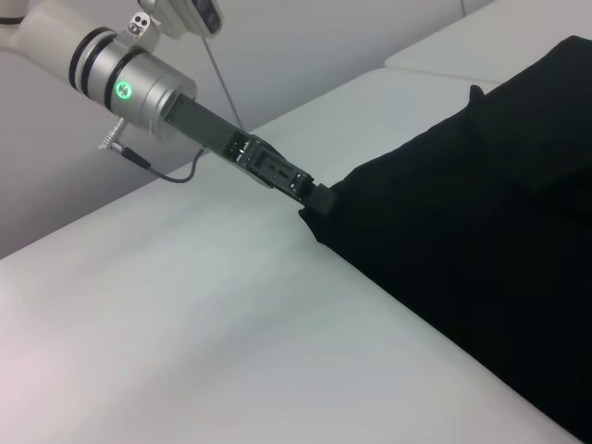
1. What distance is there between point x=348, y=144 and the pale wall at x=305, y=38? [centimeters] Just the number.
27.6
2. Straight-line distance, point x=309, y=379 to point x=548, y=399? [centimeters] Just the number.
13.2
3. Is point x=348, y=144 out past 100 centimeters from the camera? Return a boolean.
False
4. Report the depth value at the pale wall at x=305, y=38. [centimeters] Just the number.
81.7
